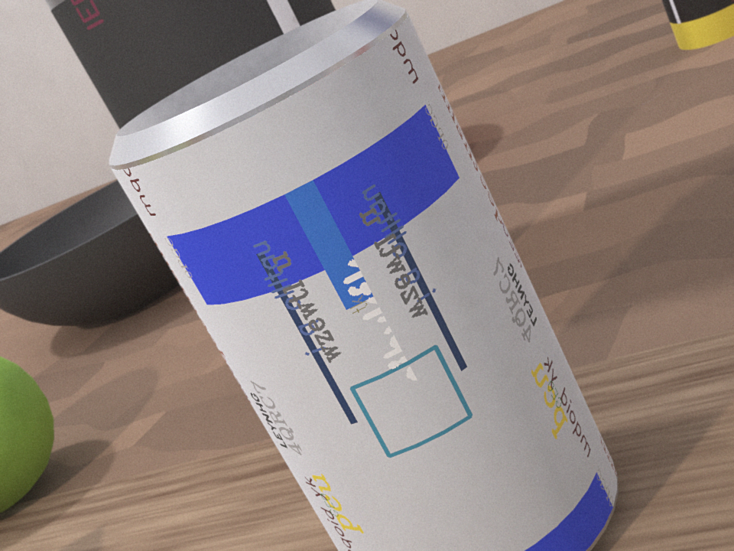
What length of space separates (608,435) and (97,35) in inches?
7.84

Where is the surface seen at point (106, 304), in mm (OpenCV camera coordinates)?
(-140, 15, 529)

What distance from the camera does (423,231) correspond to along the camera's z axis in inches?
7.05

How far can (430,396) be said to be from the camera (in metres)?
0.18

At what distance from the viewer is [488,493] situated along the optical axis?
0.633 ft

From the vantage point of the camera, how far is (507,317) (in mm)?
192

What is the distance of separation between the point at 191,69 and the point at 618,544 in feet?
0.63

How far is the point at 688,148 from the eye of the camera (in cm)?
39.2

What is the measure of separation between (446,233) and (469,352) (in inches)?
0.92

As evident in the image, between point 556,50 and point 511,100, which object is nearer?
point 511,100

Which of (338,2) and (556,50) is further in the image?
(338,2)

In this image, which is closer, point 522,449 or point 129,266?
point 522,449

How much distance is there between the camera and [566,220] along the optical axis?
38.5 centimetres

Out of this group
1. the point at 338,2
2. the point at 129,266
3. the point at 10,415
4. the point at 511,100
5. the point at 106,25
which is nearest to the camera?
the point at 106,25

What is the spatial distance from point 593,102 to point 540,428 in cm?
34.4

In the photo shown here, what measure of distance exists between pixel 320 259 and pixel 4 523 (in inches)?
10.12

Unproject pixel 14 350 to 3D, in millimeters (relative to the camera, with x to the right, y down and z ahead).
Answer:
(-220, 47, 611)

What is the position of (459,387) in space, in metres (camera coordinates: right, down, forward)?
(0.018, 0.021, 0.186)

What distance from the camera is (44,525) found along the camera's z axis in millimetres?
355

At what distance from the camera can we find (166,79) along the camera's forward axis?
311 mm

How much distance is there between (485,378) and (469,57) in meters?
0.62

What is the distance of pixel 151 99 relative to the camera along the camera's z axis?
31.7 cm

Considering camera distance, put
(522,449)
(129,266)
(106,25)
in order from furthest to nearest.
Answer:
(129,266)
(106,25)
(522,449)
